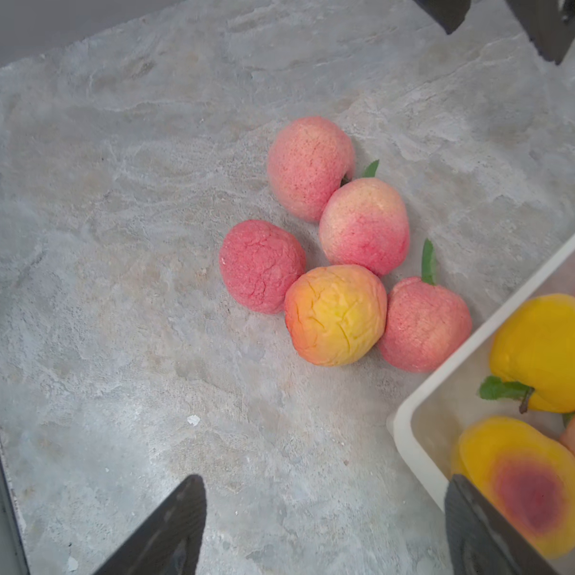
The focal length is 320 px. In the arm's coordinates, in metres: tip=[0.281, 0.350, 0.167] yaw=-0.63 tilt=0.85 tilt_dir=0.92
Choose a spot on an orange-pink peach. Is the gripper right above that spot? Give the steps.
Orange-pink peach: pixel (312, 154)
Going straight down, the gripper lands at: (318, 462)
Offset right in the image ~ -0.008 m
Offset up in the image ~ 0.198 m
Image right, in the arm's axes = (cos(yaw), sin(yaw)) = (cos(-0.63), sin(-0.63)) = (0.808, -0.589)
Image up, in the arm's axes = (-sin(yaw), cos(yaw)) = (0.589, 0.808)
Move = offset right * image right + offset up * image up = -0.008 * (0.808, -0.589) + 0.198 * (0.589, 0.808) = (0.110, 0.165) m
Target = tip + move = (0.281, 0.350) + (0.110, 0.165) = (0.391, 0.515) m
Length of the move = sqrt(0.110**2 + 0.165**2) = 0.198 m
Lined up (within 0.02 m)? 0.198 >= 0.02, so no
